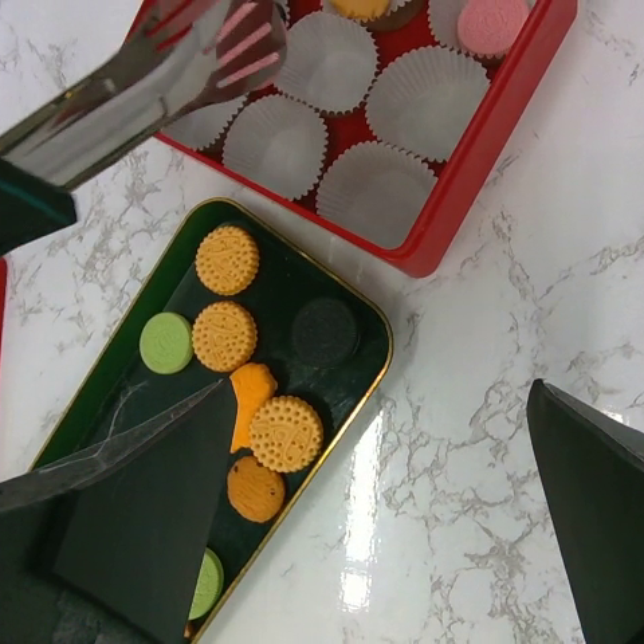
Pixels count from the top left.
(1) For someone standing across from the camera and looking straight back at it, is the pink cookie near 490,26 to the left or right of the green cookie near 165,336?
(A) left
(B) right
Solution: (A) left
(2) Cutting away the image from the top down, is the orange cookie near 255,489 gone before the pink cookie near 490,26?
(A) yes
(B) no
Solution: (B) no
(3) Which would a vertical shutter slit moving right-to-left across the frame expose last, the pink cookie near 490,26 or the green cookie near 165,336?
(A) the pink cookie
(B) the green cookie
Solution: (B) the green cookie
